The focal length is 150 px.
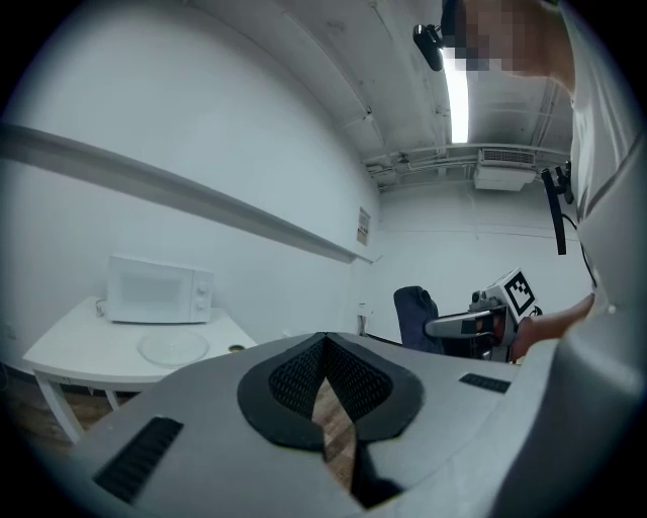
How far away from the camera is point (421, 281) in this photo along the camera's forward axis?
8.002 feet

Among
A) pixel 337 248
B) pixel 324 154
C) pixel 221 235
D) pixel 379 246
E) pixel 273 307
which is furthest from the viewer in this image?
pixel 379 246

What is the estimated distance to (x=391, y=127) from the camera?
1796 mm

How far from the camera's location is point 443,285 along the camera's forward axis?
220.9 cm

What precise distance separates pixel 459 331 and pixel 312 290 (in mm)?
1689

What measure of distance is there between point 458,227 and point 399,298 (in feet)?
9.991

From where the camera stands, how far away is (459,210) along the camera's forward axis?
2.174 metres

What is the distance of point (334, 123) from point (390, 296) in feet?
9.792

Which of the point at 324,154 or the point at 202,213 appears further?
the point at 324,154

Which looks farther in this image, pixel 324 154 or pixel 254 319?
pixel 324 154

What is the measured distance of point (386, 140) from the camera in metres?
2.036

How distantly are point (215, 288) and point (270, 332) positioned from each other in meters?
0.669

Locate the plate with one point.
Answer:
(175,347)

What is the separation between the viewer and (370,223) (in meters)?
2.707

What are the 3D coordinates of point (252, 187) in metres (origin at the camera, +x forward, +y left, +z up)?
(0.979, 0.519, 0.506)

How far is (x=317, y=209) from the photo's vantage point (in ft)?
5.104

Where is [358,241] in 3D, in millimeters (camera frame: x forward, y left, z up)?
(2331, -525, 262)

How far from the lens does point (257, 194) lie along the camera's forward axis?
3.337 feet

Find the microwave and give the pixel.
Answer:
[160,289]
